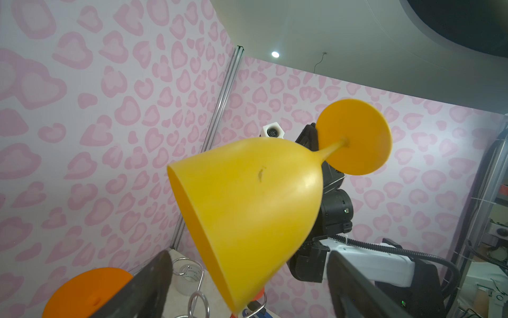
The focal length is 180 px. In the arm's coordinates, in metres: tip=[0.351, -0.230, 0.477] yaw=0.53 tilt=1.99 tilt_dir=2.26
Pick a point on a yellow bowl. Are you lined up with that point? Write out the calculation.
Yellow bowl: pixel (253, 206)
Going straight down, the gripper lands at: (245, 262)
Gap right in the image ≈ -0.006 m, ignoring height (the point only appears right of the landing spot because of the viewpoint)
Gap up in the image ≈ -0.004 m
Image right, in the arm's axes = (cos(yaw), sin(yaw)) = (cos(0.53), sin(0.53)) = (0.863, 0.506)
Image up, in the arm's axes = (-sin(yaw), cos(yaw)) = (-0.506, 0.863)
Move = gap right × image right + gap up × image up = -0.006 × (0.863, 0.506) + (-0.004) × (-0.506, 0.863) = (-0.003, -0.006) m
Target = tip + move = (0.351, -0.230) + (-0.003, -0.006) = (0.348, -0.236) m
Length of the move = √((-0.003)² + (-0.006)²) = 0.007 m
Lined up (within 0.02 m)? 0.007 < 0.02, so yes
